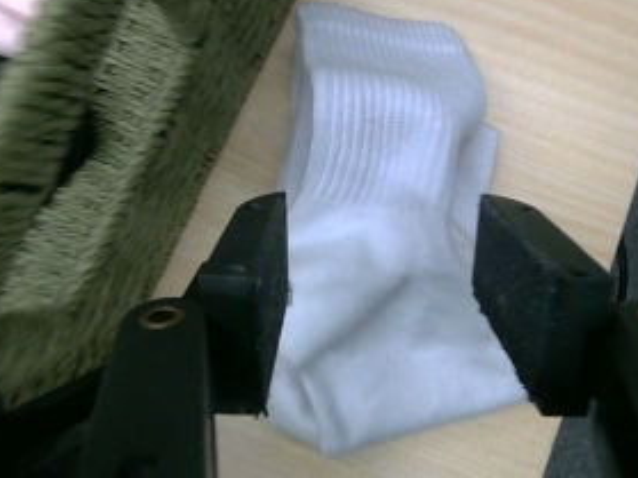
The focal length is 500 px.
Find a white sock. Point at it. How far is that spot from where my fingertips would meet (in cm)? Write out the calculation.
Where the fingertips would meet: pixel (379, 232), depth ≈ 11.2 cm
White sock: pixel (387, 158), depth ≈ 18.0 cm
Forward = object depth - fingertip depth = 18.0 - 11.2 = 6.8 cm
Right of the fingertips ≈ 0.8 cm
Down from the fingertips ≈ -2.2 cm
Distance = √(forward² + right² + down²) = √(6.8² + 0.8² + (-2.2)²) = 7.2 cm
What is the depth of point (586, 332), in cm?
7.2
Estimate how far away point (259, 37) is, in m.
0.19
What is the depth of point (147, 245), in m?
0.17
